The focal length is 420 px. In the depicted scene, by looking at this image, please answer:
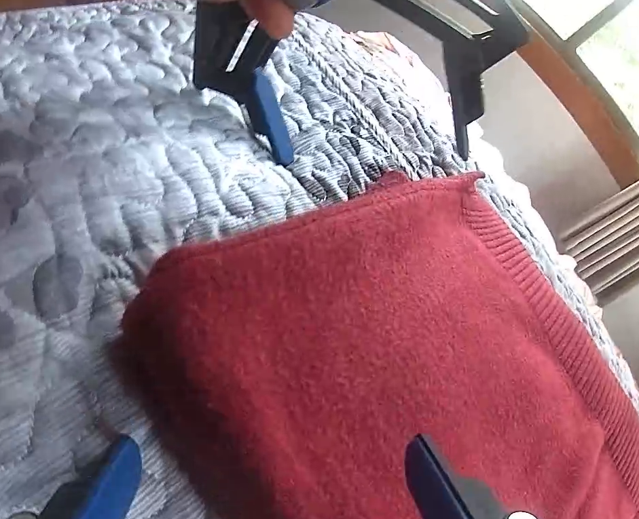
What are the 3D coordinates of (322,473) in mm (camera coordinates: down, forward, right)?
(70, 124, 2)

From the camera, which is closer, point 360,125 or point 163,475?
point 163,475

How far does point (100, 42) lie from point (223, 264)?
0.632 ft

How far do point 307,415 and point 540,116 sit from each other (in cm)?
174.2

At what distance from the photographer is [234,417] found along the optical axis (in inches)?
4.64

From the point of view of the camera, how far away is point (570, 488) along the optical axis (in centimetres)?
19.9

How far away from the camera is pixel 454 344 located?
204 mm

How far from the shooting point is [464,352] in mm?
206

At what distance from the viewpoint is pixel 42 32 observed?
300mm

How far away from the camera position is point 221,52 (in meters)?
0.200

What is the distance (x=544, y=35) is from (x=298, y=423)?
188.2 centimetres

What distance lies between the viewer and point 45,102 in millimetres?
150

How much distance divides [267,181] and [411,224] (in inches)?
3.31

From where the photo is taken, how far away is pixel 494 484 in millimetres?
169

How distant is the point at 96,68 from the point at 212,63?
6.5 centimetres

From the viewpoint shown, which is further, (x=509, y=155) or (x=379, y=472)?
(x=509, y=155)

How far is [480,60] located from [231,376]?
0.533 feet

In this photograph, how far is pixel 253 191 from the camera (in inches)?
7.66

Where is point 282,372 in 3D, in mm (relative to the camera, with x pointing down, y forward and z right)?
(38, 136, -12)

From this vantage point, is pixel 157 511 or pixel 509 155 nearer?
pixel 157 511

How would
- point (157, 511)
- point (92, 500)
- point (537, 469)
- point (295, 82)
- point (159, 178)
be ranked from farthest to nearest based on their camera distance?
point (295, 82) > point (537, 469) > point (159, 178) > point (157, 511) > point (92, 500)

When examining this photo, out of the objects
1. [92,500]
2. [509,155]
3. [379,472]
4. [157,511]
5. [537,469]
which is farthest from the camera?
[509,155]

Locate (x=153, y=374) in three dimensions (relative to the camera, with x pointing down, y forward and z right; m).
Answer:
(0.035, 0.119, -0.051)
